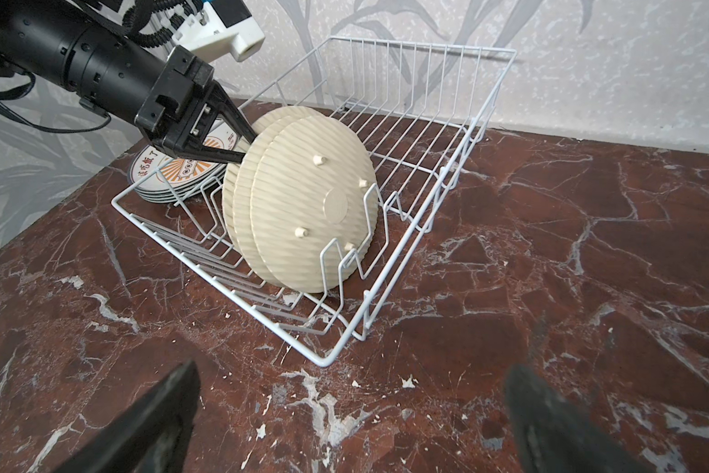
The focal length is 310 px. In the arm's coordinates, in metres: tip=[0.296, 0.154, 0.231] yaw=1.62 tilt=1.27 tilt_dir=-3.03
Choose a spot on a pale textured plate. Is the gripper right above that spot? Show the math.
Pale textured plate: at (308, 195)
Spot straight below the gripper: below the picture
Offset right in the picture ≈ -0.057 m
Offset up in the picture ≈ 0.176 m
Picture right, in the arm's axes = (cos(yaw), sin(yaw)) = (cos(1.62), sin(1.62)) = (-0.049, 0.999)
Picture up, in the arm's axes = (-sin(yaw), cos(yaw)) = (-0.999, -0.049)
Move = offset right × picture right + offset up × picture up = -0.057 × (-0.049, 0.999) + 0.176 × (-0.999, -0.049) = (-0.173, -0.066) m
Target = tip + move = (0.296, 0.154) + (-0.173, -0.066) = (0.123, 0.088) m
Length of the move = √((-0.173)² + (-0.066)²) = 0.185 m
Lined up (within 0.02 m)? 0.185 ≥ 0.02, so no
